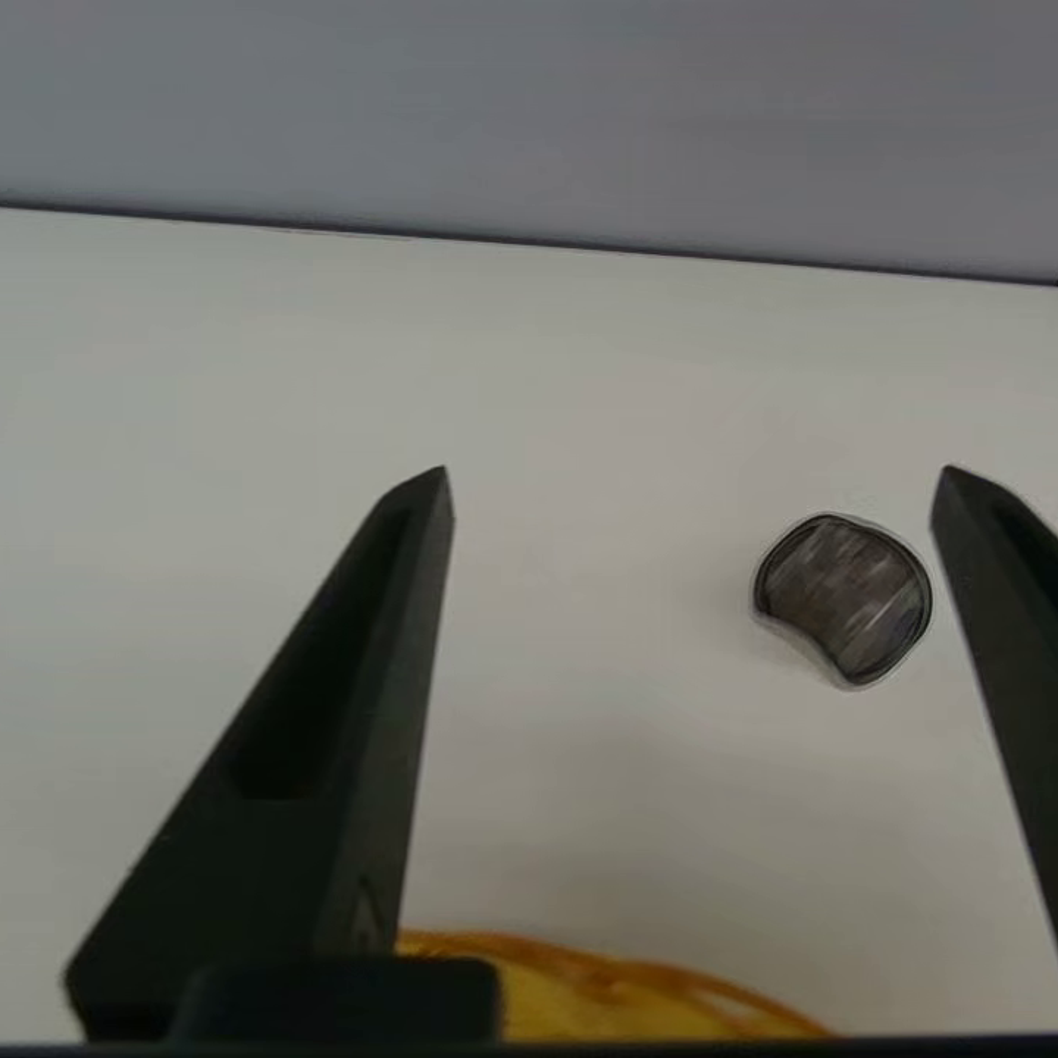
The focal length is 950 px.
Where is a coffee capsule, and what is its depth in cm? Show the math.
Pixel: (842, 597)
Edge pixels: (780, 538), (914, 644)
Apparent span = sqrt((914 - 780)**2 + (644 - 538)**2) = 171 px
Real span ~ 3.2 cm
Depth = focal length * real span / apparent span = 950 * 3.2 / 171 = 17.8 cm
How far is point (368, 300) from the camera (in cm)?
24.6
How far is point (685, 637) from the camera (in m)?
0.207
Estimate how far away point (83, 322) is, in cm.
25.5
